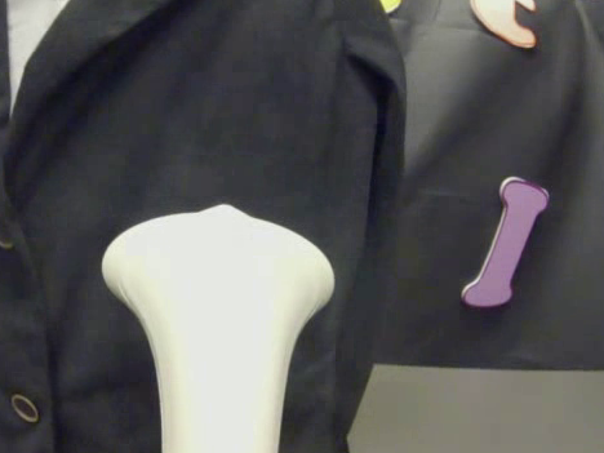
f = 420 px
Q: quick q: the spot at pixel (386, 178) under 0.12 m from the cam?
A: No
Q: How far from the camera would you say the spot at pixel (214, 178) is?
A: Approx. 0.216 m
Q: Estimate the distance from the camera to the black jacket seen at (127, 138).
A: Approx. 0.208 m
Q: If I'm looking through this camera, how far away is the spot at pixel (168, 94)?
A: Approx. 0.213 m
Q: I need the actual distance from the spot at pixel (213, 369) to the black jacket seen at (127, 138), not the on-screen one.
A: Approx. 0.156 m
